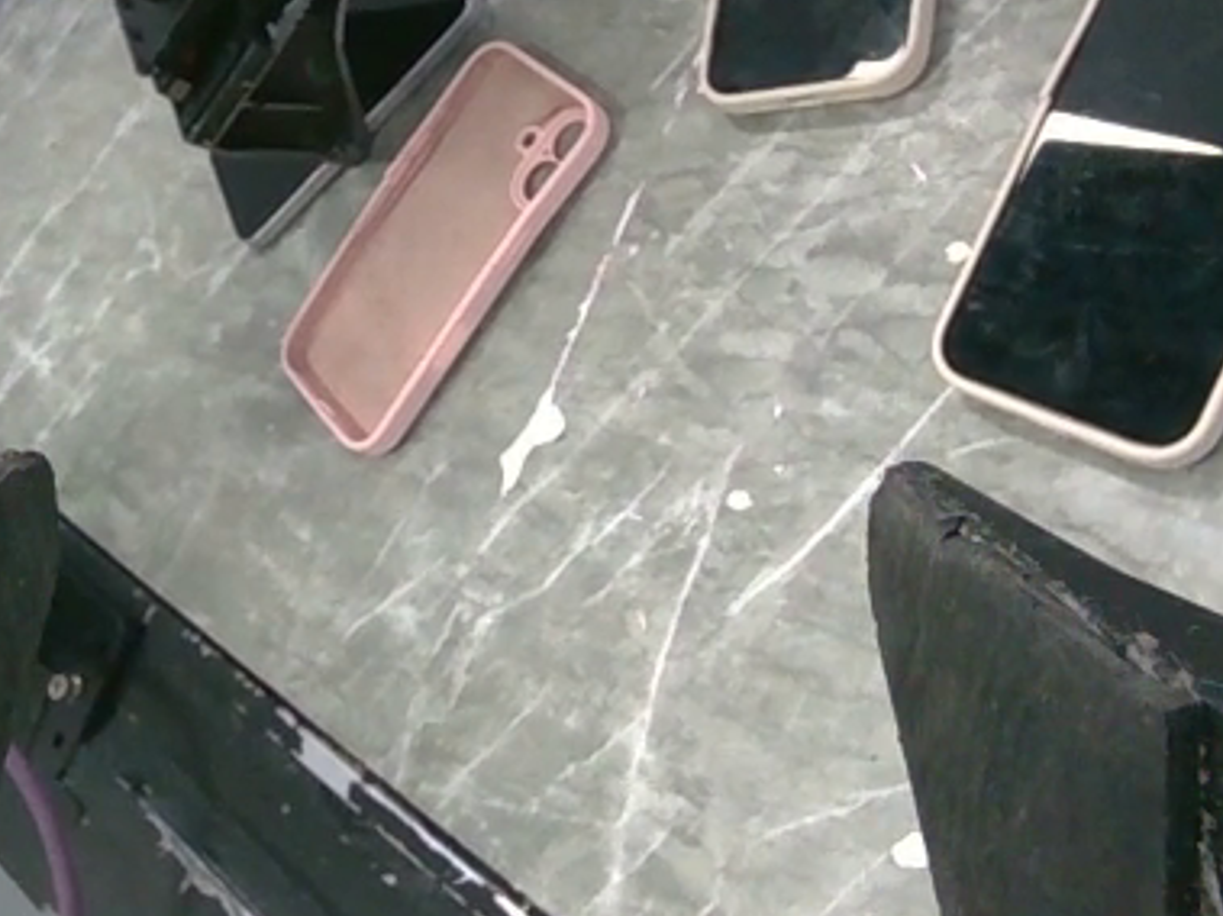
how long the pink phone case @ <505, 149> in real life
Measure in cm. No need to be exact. 15 centimetres.
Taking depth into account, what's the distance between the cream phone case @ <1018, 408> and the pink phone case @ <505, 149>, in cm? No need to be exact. 23 centimetres.
